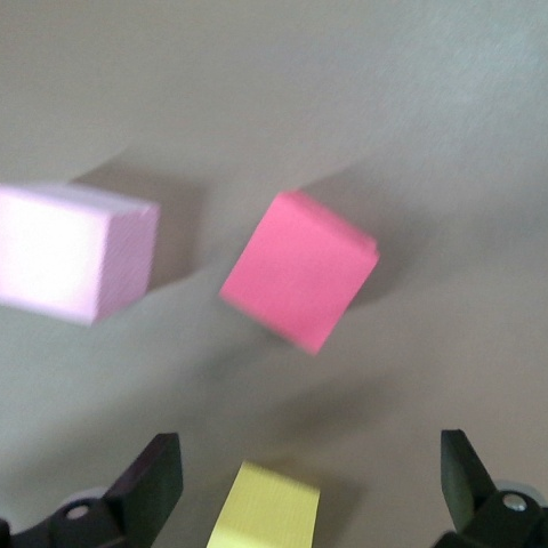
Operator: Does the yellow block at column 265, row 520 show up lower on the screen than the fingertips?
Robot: yes
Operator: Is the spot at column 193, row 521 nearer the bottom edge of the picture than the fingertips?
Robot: yes
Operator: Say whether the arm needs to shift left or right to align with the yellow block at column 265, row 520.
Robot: left
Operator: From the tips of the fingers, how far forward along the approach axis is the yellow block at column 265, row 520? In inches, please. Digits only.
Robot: 4.1
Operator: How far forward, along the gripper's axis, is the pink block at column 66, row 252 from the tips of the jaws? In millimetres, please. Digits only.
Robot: 70
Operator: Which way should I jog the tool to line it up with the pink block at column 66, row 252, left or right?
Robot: left
